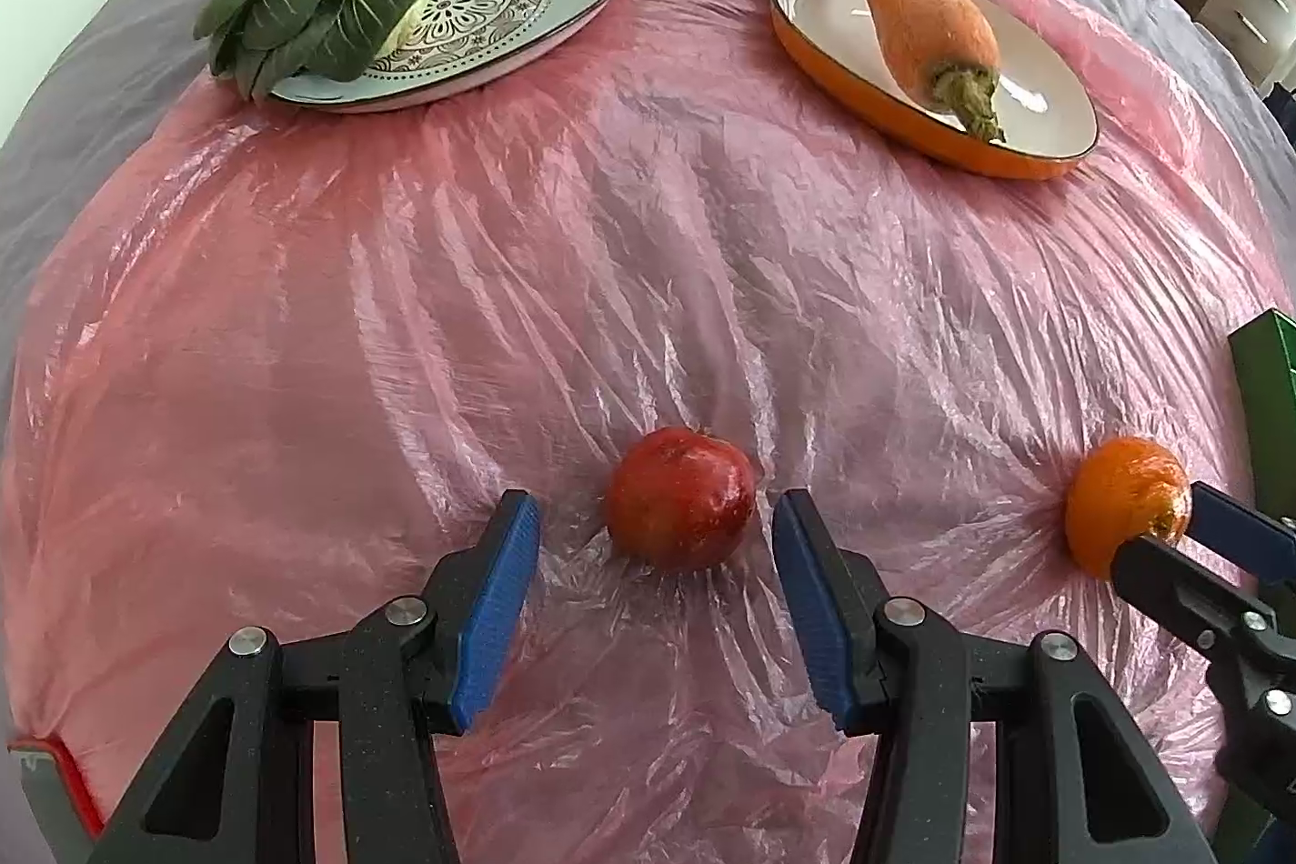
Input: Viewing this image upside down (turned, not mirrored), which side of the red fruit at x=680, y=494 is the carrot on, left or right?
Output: Left.
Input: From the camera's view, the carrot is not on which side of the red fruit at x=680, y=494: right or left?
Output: Left.
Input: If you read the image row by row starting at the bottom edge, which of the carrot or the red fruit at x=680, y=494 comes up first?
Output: The red fruit.
